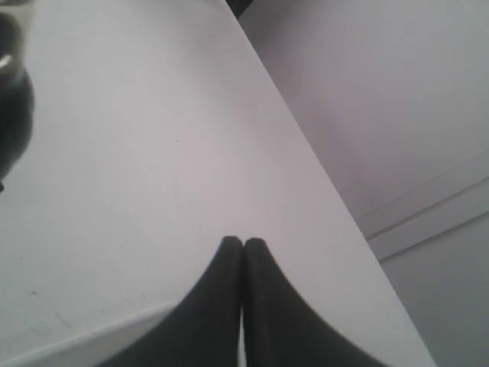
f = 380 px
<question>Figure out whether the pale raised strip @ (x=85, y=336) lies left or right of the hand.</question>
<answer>left</answer>
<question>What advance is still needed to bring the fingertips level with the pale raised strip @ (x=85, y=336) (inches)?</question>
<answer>about 4.0 inches</answer>
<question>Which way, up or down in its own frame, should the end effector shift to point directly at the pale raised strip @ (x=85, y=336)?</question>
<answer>down</answer>
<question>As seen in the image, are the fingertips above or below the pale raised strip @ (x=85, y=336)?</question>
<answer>above</answer>
